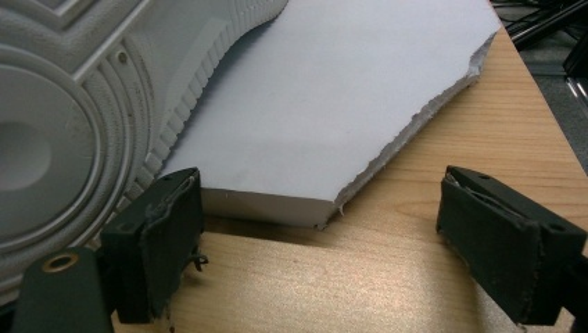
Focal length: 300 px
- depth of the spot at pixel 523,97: 14.0 centimeters
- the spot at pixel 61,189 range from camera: 6.8 centimeters
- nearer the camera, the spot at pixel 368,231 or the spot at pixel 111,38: the spot at pixel 111,38
